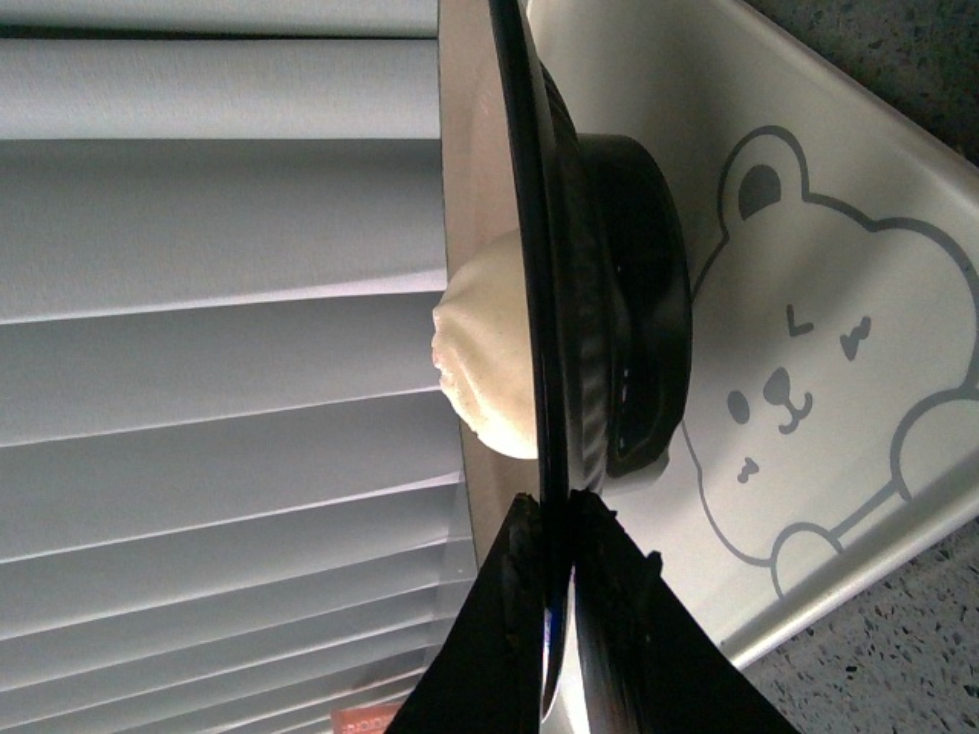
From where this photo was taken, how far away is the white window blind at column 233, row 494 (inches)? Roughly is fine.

The camera is 21 inches from the white window blind at column 233, row 494.

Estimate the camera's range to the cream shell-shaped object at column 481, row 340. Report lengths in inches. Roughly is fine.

I'd estimate 6 inches.

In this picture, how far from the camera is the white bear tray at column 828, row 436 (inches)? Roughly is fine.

Roughly 6 inches.

